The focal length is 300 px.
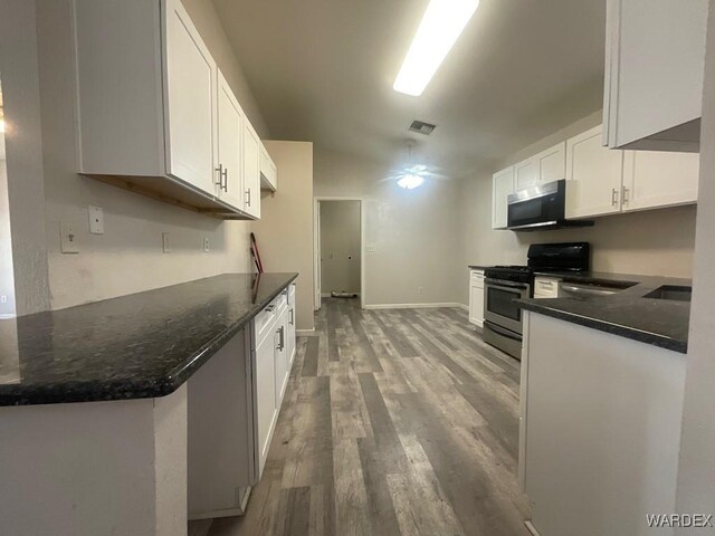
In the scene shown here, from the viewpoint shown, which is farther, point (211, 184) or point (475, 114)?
point (475, 114)

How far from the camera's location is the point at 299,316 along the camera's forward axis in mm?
4105

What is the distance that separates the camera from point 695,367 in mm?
621

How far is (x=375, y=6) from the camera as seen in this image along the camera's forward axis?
84.4 inches

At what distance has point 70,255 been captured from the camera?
109 centimetres

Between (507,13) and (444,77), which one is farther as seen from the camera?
(444,77)

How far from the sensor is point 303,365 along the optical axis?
3.02 m

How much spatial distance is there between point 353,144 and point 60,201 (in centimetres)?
455

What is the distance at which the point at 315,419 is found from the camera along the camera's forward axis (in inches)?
81.0

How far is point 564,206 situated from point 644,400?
2.75 m

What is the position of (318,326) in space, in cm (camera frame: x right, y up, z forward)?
(-59, -90, 459)

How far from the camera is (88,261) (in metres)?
1.17

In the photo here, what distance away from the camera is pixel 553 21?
6.73ft

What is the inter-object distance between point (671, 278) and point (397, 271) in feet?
13.1

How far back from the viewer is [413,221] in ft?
19.5

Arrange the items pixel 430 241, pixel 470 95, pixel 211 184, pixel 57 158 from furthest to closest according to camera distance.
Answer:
pixel 430 241
pixel 470 95
pixel 211 184
pixel 57 158

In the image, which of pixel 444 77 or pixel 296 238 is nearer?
pixel 444 77

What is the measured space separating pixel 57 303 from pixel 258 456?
3.26ft

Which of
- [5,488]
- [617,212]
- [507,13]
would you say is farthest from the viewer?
[617,212]

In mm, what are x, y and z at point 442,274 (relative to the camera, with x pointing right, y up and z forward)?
(1725, -124, 6055)

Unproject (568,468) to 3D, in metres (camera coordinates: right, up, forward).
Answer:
(0.73, -0.70, 1.04)

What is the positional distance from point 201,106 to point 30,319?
3.59 feet

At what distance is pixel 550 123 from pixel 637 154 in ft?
4.40
